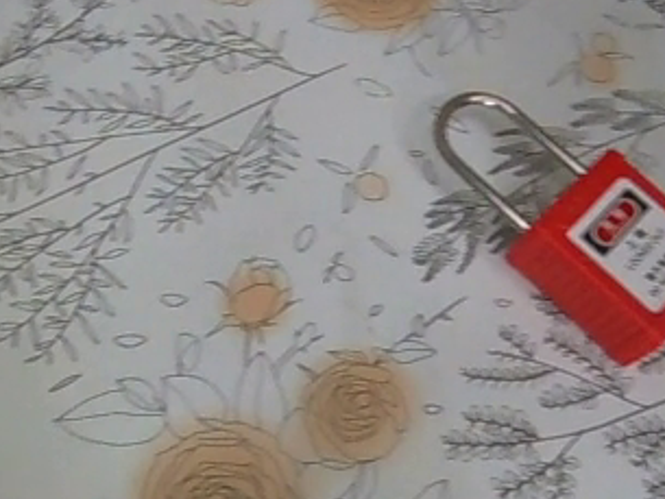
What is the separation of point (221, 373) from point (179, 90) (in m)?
0.09

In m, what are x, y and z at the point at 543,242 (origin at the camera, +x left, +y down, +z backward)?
(-0.054, -0.001, -0.224)

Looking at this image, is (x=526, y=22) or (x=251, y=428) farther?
(x=526, y=22)

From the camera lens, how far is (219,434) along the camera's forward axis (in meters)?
0.20

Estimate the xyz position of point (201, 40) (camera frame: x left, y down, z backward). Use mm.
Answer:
(39, -61, -254)

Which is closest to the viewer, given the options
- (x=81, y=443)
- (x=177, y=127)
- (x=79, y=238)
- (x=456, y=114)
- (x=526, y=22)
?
(x=81, y=443)

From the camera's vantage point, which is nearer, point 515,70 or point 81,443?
point 81,443

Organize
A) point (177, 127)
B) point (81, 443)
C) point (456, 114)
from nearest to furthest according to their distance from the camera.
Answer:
point (81, 443)
point (177, 127)
point (456, 114)

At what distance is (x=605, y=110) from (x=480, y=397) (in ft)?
0.35

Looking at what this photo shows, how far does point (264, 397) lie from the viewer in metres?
0.21

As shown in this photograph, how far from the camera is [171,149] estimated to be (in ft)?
0.78

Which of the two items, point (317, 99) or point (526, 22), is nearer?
point (317, 99)

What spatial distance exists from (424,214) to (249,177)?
50 mm

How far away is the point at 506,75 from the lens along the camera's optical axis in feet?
0.89

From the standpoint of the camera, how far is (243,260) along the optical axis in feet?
0.74

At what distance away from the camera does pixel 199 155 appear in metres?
0.24

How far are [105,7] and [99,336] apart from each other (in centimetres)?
10.3

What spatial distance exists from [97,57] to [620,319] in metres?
0.16

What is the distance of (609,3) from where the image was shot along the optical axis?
0.29m

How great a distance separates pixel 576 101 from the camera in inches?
10.67

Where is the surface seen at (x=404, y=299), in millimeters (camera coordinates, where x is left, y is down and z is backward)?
(-19, 14, -230)

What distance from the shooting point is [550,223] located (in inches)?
8.85

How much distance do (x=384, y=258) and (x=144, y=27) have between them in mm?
99
